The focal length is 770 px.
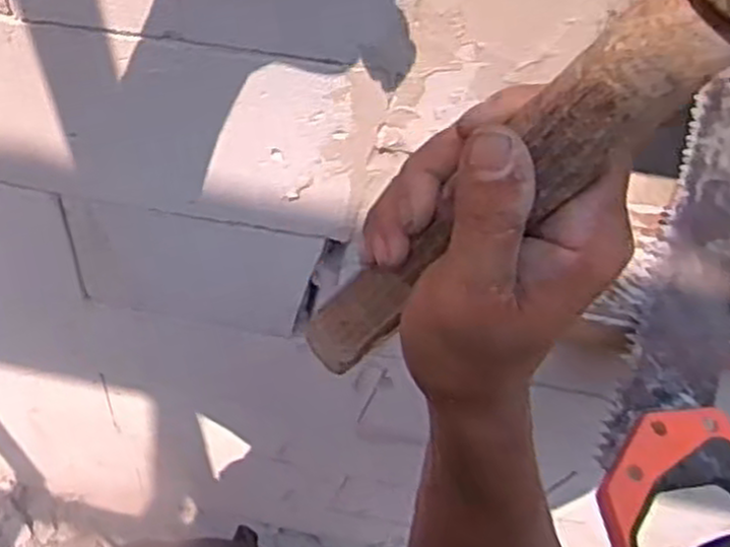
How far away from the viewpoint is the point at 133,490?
54.83 inches

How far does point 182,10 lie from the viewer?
43.8 cm

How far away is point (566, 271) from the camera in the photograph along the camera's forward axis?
0.28 meters

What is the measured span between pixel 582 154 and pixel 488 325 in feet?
0.21

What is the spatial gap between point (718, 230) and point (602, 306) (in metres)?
0.13

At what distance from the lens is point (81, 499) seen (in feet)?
4.71

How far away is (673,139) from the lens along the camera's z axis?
2.593ft

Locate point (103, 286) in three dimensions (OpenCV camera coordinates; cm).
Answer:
(-27.0, 1.4, 75.7)

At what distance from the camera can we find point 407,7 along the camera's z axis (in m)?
0.44

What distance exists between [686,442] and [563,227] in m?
0.41

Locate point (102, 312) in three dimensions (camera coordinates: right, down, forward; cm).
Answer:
(-28.2, 4.2, 79.2)

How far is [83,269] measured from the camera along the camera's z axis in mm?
723

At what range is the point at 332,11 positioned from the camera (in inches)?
17.18

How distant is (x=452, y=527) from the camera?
372mm

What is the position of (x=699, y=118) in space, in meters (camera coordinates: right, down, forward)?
(0.300, -0.149, 0.790)
